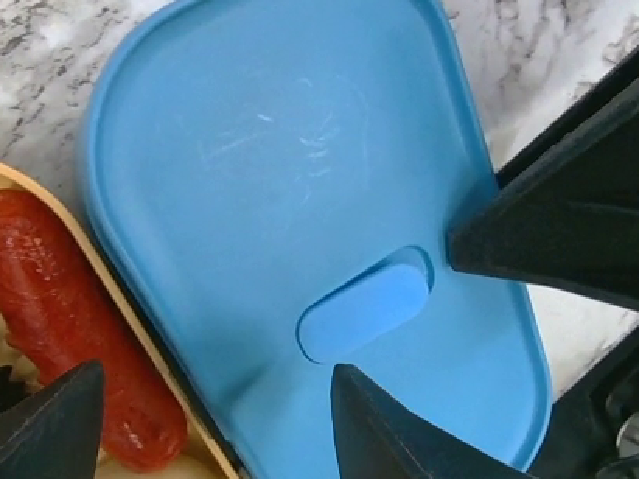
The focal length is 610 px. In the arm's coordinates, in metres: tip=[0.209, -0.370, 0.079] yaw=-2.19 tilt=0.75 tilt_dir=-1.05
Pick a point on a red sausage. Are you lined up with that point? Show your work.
Red sausage: pixel (64, 322)
Where the gripper would land if lowered straight down: (198, 359)
Error right in the picture ≈ -0.033 m
Error up in the picture ≈ 0.010 m
Picture right, in the arm's axes = (cos(yaw), sin(yaw)) = (cos(-2.19), sin(-2.19)) = (-0.580, -0.814)
Picture up, in the arm's axes = (-sin(yaw), cos(yaw)) = (0.814, -0.580)
Move = error right × picture right + error up × picture up = -0.033 × (-0.580, -0.814) + 0.010 × (0.814, -0.580) = (0.027, 0.021) m
Goal = tip + move = (0.209, -0.370) + (0.027, 0.021) = (0.236, -0.349) m
Length of the move = √(0.027² + 0.021²) = 0.034 m
Lined up (within 0.02 m)? 0.034 ≥ 0.02, so no
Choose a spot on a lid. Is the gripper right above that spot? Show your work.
Lid: pixel (282, 145)
Where the gripper would land if lowered straight down: (198, 359)
Error right in the picture ≈ 0.023 m
Error up in the picture ≈ 0.056 m
Picture right, in the arm's axes = (cos(yaw), sin(yaw)) = (cos(-2.19), sin(-2.19)) = (-0.580, -0.814)
Picture up, in the arm's axes = (-sin(yaw), cos(yaw)) = (0.814, -0.580)
Move = error right × picture right + error up × picture up = 0.023 × (-0.580, -0.814) + 0.056 × (0.814, -0.580) = (0.032, -0.051) m
Goal = tip + move = (0.209, -0.370) + (0.032, -0.051) = (0.241, -0.421) m
Length of the move = √(0.032² + (-0.051)²) = 0.060 m
Lined up (within 0.02 m)? 0.060 ≥ 0.02, so no
